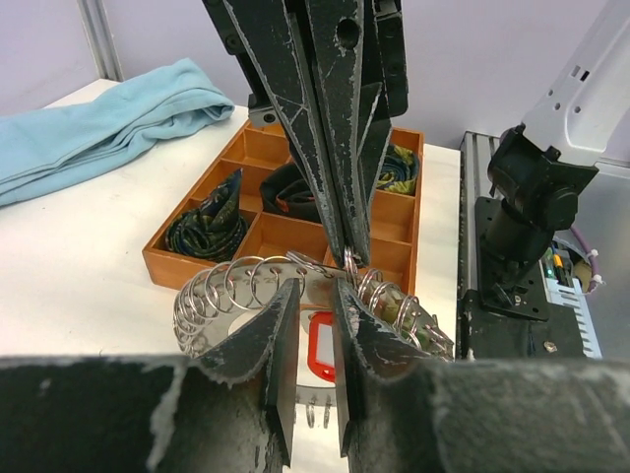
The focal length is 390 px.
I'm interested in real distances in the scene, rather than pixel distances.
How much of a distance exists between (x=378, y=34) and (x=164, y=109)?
20.03 inches

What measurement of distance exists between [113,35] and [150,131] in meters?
0.344

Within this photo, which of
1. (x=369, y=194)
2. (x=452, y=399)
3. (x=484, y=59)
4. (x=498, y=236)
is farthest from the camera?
(x=484, y=59)

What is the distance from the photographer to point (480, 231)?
0.476 metres

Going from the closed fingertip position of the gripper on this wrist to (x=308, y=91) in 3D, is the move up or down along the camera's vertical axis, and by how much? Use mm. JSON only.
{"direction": "up", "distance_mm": 69}

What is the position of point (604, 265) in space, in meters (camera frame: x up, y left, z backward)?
(-0.036, -0.347, -0.464)

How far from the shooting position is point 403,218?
47.0 centimetres

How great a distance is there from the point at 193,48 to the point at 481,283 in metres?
0.654

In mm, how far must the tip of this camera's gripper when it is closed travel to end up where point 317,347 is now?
37

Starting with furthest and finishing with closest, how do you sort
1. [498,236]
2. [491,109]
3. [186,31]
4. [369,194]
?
[186,31], [491,109], [498,236], [369,194]

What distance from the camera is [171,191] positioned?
510 millimetres

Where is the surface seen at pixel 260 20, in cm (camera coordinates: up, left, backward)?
(7.0, 2.0, -12.5)

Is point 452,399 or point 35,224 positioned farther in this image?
point 35,224

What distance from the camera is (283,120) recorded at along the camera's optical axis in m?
0.135

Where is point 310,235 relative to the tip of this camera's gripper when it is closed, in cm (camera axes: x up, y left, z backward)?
(2.0, 0.9, -26.6)

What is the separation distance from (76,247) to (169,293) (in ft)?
0.432

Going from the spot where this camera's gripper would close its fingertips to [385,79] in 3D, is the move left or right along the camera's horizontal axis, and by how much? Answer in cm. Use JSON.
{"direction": "right", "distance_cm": 3.0}

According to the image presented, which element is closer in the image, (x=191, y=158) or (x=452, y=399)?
(x=452, y=399)

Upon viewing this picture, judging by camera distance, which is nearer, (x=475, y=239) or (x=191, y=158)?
(x=475, y=239)

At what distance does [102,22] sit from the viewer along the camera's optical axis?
0.727m

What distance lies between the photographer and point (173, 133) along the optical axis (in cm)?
58.7

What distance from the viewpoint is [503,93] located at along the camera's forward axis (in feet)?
2.082

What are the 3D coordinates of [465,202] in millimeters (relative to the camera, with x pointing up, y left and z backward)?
(47, -203, -539)

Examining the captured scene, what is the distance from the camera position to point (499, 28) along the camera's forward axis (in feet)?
1.881

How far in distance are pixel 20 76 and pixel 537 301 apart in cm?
82.7

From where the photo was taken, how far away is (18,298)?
0.370 meters

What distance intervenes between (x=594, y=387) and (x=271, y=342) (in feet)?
0.214
